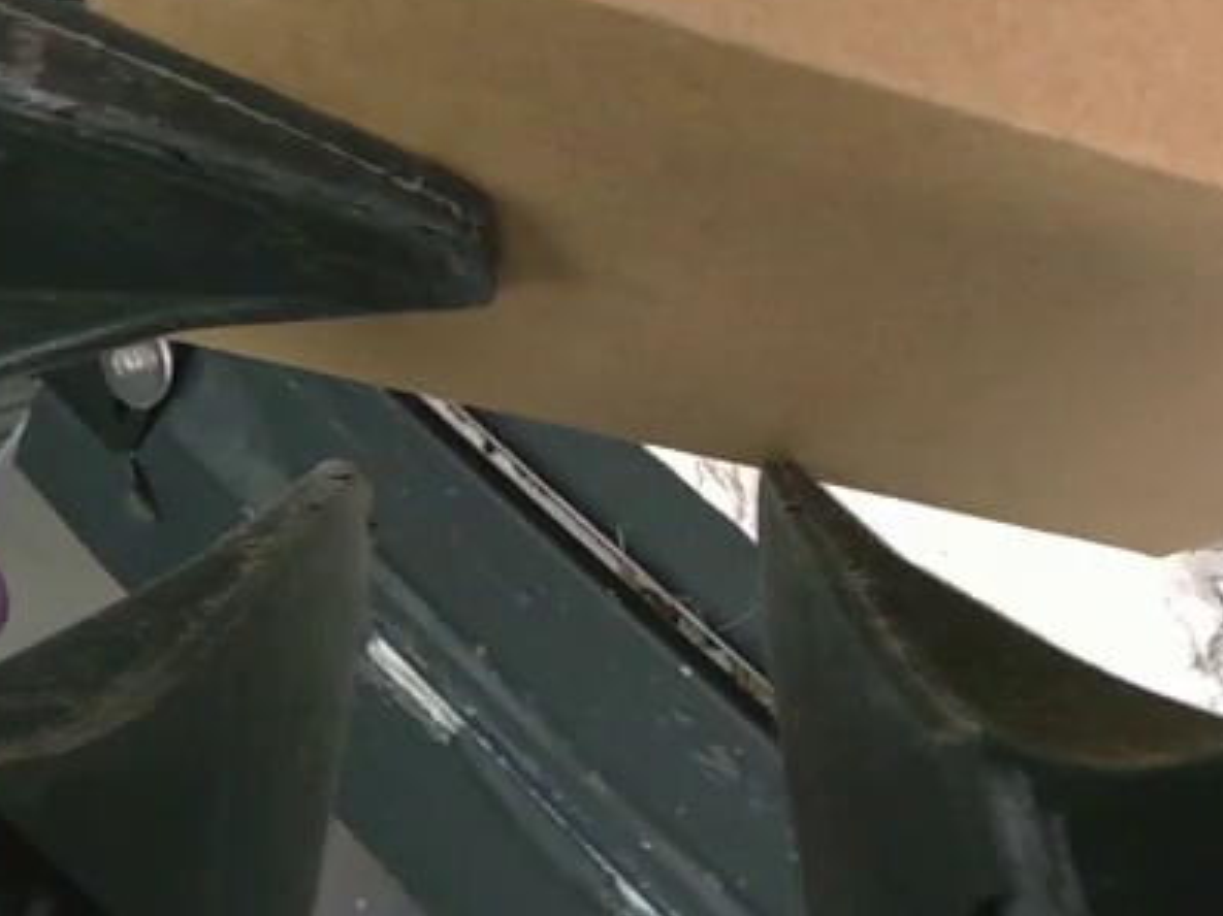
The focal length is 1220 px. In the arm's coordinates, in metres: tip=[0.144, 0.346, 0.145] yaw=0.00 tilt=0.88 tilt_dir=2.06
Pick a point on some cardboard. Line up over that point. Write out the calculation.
Cardboard: at (955, 140)
Where the gripper would land: (883, 356)
Error right in the picture ≈ 0.058 m
Error up in the picture ≈ 0.039 m
Picture right, in the arm's axes = (cos(yaw), sin(yaw)) = (cos(0.00), sin(0.00)) = (1.000, 0.000)
Picture up, in the arm's axes = (-sin(yaw), cos(yaw)) = (0.000, 1.000)
Move = error right × picture right + error up × picture up = 0.058 × (1.000, 0.000) + 0.039 × (0.000, 1.000) = (0.058, 0.039) m
Goal = tip + move = (0.144, 0.346) + (0.058, 0.039) = (0.202, 0.385) m
Length of the move = √(0.058² + 0.039²) = 0.070 m
Already lined up (within 0.02 m)? 0.070 ≥ 0.02, so no
